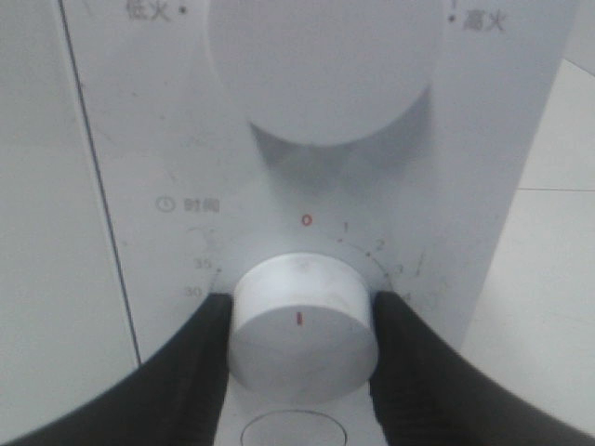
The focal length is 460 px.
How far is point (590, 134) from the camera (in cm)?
51.8
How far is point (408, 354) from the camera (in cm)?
8.7
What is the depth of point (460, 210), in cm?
10.8
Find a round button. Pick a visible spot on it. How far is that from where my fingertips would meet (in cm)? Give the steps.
Where the fingertips would meet: pixel (298, 325), depth ≈ 12.0 cm
Round button: pixel (293, 432), depth ≈ 15.5 cm
Ahead = object depth - fingertip depth = 15.5 - 12.0 = 3.5 cm
Right of the fingertips ≈ -0.2 cm
Down from the fingertips ≈ 4.4 cm
Total distance = √(ahead² + right² + down²) = √(3.5² + (-0.2)² + 4.4²) = 5.6 cm
